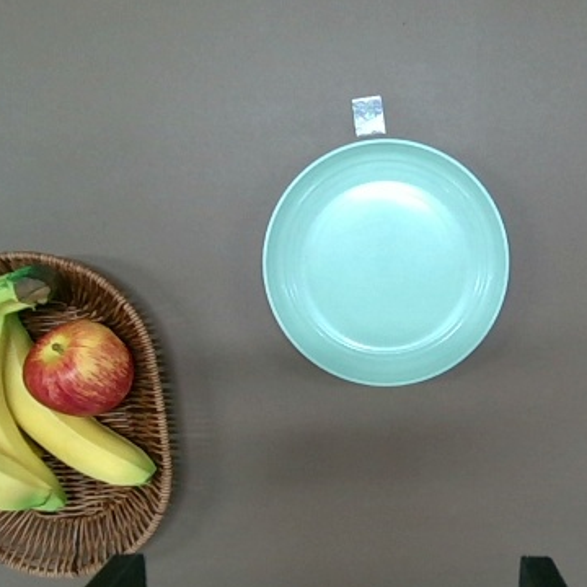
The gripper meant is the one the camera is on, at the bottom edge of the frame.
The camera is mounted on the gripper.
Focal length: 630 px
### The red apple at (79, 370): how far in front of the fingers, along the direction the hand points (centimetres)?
approx. 31.6 centimetres

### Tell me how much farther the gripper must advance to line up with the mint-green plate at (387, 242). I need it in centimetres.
approx. 37.0 centimetres

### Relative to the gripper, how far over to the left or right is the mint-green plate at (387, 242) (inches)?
right: 0.8 inches

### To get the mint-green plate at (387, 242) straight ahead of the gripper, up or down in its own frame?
up

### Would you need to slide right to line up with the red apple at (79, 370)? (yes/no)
no

